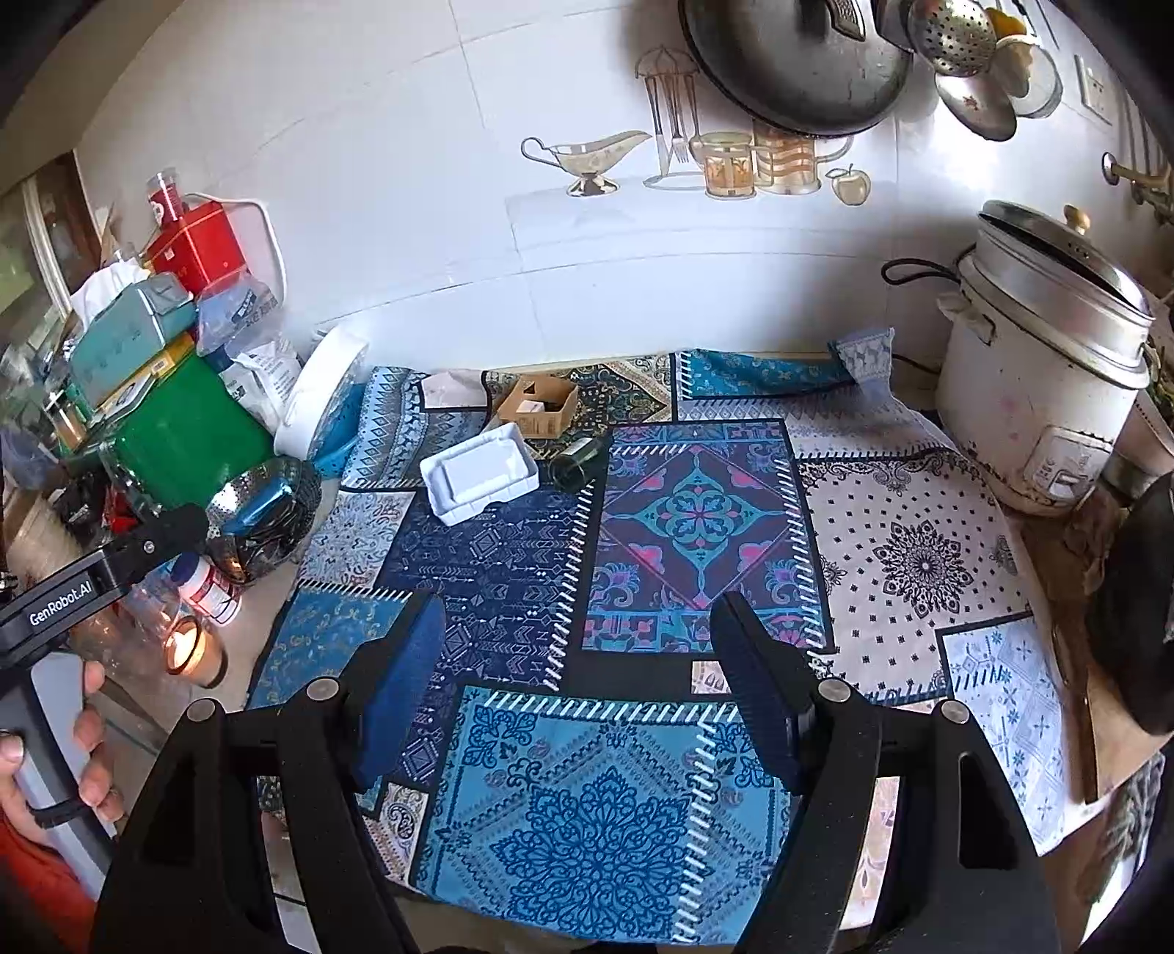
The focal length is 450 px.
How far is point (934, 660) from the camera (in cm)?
25.0
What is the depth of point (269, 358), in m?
0.450
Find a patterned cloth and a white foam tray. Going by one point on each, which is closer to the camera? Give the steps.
Patterned cloth: at (703, 514), depth: about 40.5 cm
White foam tray: at (486, 468), depth: about 45.5 cm
Depths: 40.5 < 45.5
Answer: patterned cloth
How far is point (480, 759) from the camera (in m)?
0.283
